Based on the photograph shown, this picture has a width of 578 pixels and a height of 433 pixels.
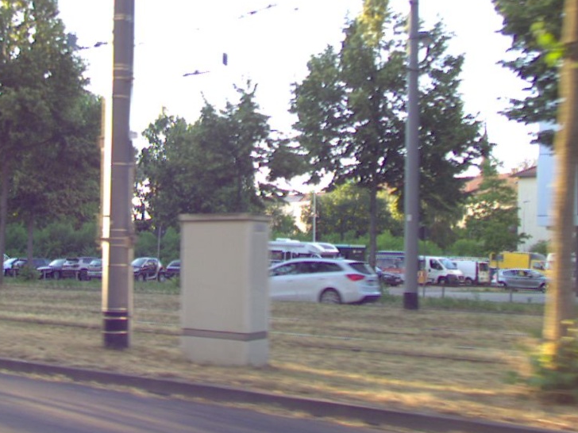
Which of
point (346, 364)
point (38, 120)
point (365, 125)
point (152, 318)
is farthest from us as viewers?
point (365, 125)

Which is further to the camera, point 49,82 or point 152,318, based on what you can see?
point 49,82

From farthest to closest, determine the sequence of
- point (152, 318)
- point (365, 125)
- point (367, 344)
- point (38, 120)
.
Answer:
point (365, 125) > point (38, 120) > point (152, 318) > point (367, 344)

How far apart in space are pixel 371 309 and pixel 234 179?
5.01 meters

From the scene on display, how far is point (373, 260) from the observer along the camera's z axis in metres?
23.3

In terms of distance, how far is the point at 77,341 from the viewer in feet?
38.0

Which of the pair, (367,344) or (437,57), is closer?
(367,344)

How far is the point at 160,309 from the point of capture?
20652 millimetres

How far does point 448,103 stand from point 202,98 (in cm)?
1196

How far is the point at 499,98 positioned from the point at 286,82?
12.8 metres

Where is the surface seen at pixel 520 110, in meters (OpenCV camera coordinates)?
(5.00, -2.28, 18.93)

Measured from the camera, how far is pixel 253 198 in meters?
22.0

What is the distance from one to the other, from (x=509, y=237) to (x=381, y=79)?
20.9 m

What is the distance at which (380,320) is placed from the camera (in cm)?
1809

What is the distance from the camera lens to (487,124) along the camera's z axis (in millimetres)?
32553

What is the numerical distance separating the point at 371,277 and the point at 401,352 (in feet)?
34.7

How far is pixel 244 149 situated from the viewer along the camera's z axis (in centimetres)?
2056

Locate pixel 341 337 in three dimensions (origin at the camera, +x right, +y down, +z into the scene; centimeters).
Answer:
(86, 203, 1409)

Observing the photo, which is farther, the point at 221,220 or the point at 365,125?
the point at 365,125

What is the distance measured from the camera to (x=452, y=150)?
29.9 m

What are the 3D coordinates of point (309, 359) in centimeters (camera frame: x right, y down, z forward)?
(24, 180, 1046)

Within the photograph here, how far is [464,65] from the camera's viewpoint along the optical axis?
30267mm

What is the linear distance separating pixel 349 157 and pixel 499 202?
18755 mm
